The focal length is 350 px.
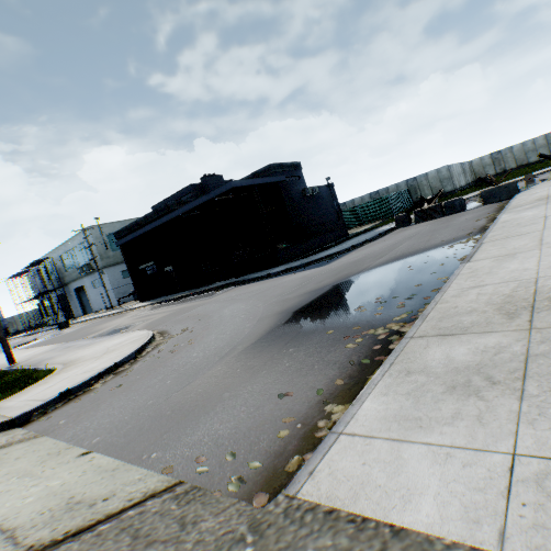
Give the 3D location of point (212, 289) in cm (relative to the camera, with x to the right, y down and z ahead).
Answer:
(-407, 82, 2369)

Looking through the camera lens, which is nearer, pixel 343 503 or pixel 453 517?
pixel 453 517

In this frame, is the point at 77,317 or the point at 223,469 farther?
the point at 77,317

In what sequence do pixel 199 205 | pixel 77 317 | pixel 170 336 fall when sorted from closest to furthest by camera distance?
pixel 170 336 < pixel 199 205 < pixel 77 317

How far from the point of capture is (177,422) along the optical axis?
521cm

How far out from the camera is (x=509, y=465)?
2177 millimetres

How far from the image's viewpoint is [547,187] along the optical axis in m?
15.5

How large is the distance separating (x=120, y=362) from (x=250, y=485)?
25.8ft

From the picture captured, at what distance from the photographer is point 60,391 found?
29.1 ft

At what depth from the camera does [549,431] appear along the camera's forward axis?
90.5 inches

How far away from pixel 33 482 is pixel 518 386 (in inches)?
205

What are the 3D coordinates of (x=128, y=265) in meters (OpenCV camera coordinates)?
(-13.82, -1.14, 34.67)

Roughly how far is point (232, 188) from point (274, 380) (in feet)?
58.3

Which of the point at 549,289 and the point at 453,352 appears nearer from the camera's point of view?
the point at 453,352

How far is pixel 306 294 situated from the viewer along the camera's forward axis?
11.1m

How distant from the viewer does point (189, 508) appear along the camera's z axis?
10.4 feet

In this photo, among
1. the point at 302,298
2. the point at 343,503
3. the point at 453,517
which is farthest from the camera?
the point at 302,298

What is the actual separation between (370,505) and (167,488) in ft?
7.12

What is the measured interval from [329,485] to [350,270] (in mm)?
10511

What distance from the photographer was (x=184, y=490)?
11.6 ft

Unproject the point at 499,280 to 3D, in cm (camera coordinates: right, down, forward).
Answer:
(364, 7, 544)

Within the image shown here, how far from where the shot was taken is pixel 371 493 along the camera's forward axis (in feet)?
7.89

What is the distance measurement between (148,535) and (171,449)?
1.66m
